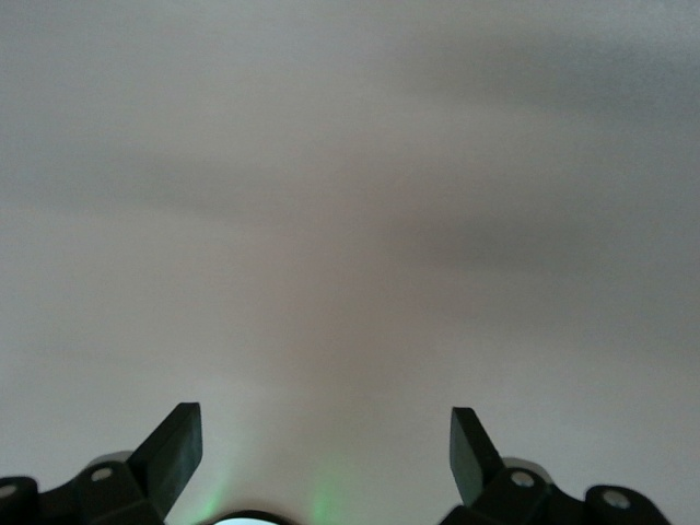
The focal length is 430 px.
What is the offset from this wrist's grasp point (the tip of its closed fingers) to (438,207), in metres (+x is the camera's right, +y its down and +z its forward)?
(0.072, -0.106, 0.144)

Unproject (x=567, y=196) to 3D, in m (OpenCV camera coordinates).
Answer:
(0.150, -0.050, 0.297)

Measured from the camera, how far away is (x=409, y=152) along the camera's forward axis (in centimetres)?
28.8

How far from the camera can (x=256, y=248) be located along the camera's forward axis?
33.7 cm

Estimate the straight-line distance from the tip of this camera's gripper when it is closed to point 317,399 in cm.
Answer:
27.1

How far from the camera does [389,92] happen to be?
26.8 centimetres

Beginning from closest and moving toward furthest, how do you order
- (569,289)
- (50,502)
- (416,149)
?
(50,502), (416,149), (569,289)

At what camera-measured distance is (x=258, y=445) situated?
469mm

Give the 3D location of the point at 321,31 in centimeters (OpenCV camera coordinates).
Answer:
(-1.9, -14.2, 25.3)

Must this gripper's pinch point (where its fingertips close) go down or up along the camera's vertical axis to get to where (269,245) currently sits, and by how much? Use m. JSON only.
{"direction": "up", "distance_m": 0.079}

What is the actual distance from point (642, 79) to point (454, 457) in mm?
251

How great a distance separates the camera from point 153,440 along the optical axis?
123 mm

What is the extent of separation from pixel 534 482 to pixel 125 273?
1.160 feet

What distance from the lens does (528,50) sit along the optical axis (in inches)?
9.83

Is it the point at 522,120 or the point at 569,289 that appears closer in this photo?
the point at 522,120

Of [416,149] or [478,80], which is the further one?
[416,149]

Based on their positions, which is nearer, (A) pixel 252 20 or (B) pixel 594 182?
(A) pixel 252 20

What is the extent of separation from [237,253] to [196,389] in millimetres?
175

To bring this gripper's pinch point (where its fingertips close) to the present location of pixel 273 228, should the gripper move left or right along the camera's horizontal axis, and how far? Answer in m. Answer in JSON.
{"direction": "left", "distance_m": 0.051}

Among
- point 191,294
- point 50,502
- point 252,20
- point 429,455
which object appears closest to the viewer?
point 50,502

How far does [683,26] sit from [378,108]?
0.18m

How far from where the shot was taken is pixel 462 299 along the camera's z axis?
350 millimetres

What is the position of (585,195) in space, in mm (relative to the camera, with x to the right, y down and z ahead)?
(163, -50, 295)

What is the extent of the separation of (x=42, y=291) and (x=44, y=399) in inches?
6.12

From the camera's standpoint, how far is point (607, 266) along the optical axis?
1.065ft

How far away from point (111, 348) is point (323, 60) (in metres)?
0.33

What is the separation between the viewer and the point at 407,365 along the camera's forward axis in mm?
393
